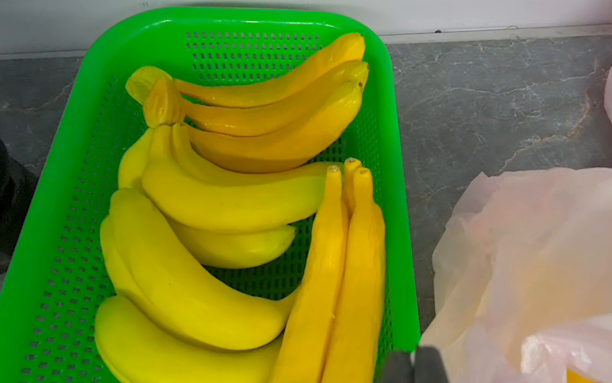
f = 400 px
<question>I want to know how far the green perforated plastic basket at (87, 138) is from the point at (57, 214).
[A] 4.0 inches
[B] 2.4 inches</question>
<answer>[B]</answer>
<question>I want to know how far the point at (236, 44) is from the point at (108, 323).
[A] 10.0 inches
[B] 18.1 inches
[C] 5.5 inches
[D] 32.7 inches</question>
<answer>[A]</answer>
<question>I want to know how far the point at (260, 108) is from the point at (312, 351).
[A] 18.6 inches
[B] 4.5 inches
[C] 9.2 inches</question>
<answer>[C]</answer>
